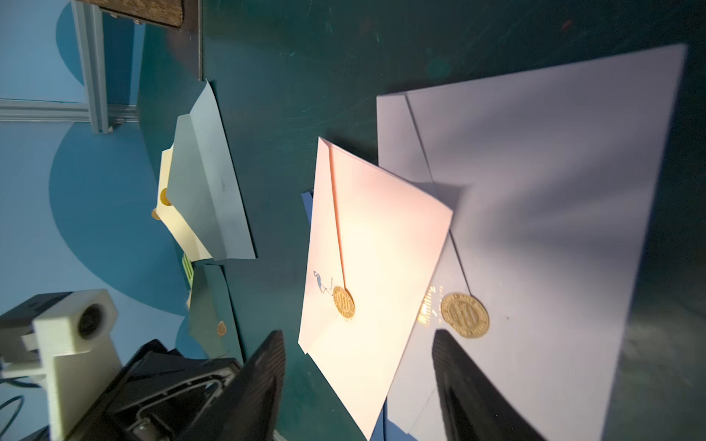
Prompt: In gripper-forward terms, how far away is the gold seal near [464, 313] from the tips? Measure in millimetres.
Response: 37mm

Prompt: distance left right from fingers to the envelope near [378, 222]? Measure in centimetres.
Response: Right by 1.6cm

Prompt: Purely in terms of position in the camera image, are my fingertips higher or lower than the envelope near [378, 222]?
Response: Lower

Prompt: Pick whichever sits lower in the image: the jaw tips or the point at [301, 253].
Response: The jaw tips

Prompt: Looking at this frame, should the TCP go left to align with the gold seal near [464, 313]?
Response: No

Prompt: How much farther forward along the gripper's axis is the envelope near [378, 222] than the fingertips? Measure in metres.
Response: 0.084m

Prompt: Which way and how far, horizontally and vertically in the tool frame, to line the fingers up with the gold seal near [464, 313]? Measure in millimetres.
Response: Right by 61mm, down by 24mm

